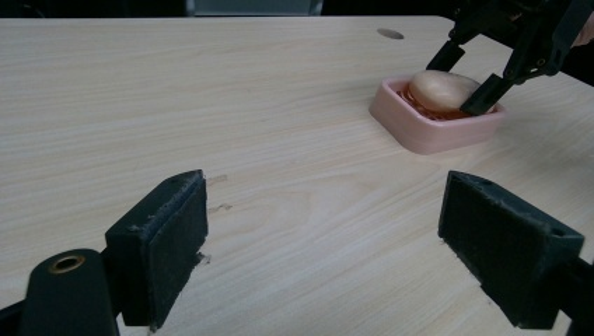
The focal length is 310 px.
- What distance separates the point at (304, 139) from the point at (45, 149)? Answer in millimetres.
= 196
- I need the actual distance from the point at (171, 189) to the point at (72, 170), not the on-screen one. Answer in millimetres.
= 175
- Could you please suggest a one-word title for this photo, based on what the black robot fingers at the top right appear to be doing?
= Gripping
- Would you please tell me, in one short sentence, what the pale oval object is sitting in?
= The pale oval object is sitting in a pink dish.
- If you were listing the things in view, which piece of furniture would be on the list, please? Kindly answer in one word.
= Table
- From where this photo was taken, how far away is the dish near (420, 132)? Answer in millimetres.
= 276
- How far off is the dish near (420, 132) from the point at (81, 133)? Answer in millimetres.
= 282
